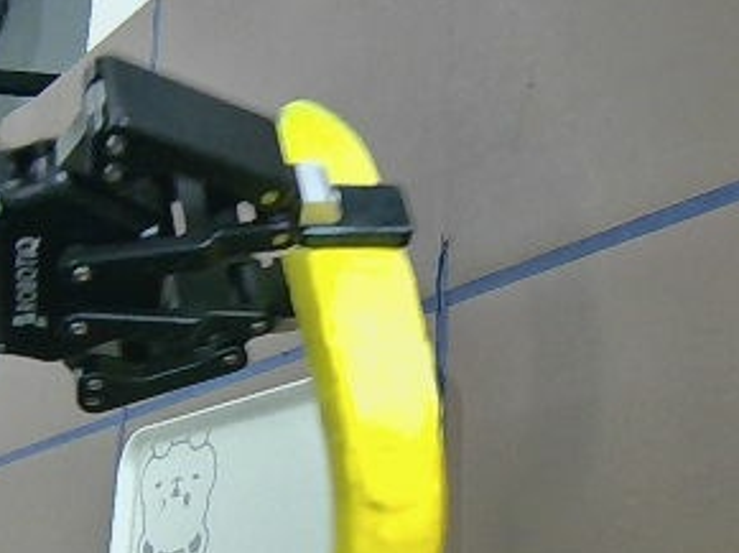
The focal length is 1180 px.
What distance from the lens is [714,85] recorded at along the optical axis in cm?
56.7

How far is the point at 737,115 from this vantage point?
55.0cm

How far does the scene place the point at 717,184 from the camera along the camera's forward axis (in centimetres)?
55.1

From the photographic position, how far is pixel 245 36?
0.980m

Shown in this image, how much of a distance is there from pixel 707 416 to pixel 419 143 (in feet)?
0.984

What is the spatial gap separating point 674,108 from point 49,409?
0.735 meters

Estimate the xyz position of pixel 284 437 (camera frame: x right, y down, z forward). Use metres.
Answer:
(-0.057, 0.108, 0.799)

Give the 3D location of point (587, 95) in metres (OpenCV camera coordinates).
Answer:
(0.118, -0.098, 0.639)

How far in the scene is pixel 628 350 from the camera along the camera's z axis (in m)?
0.572

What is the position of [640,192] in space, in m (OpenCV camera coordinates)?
(0.137, -0.043, 0.590)

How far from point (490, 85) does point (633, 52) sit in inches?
4.46

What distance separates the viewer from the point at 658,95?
1.953 feet

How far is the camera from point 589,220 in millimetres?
616

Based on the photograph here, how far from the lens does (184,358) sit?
0.375 meters

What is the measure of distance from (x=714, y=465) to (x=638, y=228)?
0.436 feet

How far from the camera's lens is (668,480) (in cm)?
53.3

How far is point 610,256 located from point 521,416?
0.324 feet
